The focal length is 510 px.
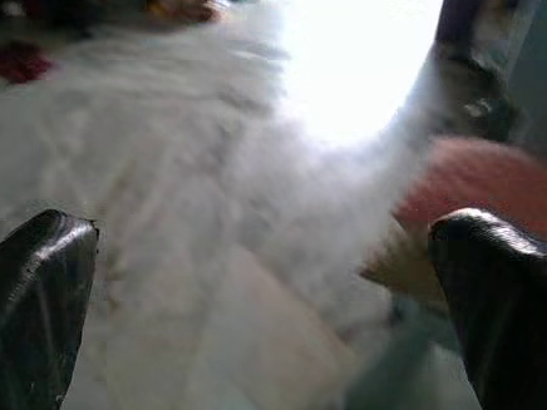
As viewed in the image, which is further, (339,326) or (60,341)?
(339,326)

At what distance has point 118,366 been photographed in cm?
86.3

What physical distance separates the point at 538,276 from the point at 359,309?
992 millimetres

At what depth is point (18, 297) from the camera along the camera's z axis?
65mm

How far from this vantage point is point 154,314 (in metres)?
0.947

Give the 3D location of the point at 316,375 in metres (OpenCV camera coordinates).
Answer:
(0.075, 0.302, 0.919)

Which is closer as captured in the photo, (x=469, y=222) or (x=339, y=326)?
(x=469, y=222)

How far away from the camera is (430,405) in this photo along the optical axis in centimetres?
92.0

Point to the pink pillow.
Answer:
(528, 207)

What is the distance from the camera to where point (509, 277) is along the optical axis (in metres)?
0.080

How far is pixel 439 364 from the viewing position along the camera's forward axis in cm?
97.8

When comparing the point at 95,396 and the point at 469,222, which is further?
the point at 95,396

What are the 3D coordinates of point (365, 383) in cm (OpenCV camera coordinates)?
(14.7, 28.7, 84.4)

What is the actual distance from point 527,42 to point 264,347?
0.642 metres

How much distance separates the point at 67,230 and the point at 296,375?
88.2cm

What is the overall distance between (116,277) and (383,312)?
0.534 meters

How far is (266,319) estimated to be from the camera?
0.982m

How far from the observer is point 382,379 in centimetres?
82.2
